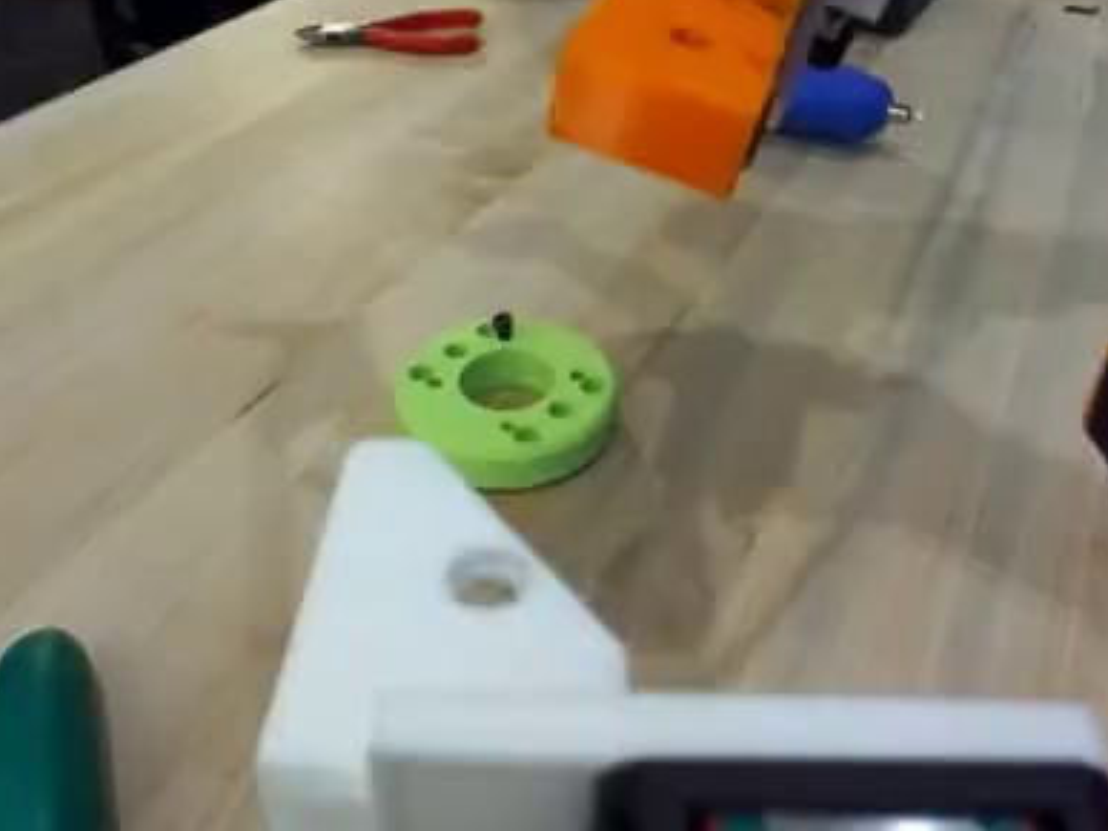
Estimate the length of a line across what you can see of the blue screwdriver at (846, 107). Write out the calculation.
True size ≈ 4.5 cm
Edge pixels: (846, 67), (846, 144)
Size in pixels = 144 - 67 = 77 px
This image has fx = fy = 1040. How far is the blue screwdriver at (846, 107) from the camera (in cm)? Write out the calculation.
Depth = focal length × true size / size in pixels = 1040 × 4.5 / 77 = 60.8 cm
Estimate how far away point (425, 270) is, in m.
0.517
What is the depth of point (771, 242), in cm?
54.5
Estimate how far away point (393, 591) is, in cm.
13.2
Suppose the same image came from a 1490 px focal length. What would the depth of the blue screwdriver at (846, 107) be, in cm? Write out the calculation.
Depth = focal length × true size / size in pixels = 1490 × 4.5 / 77 = 87.1 cm
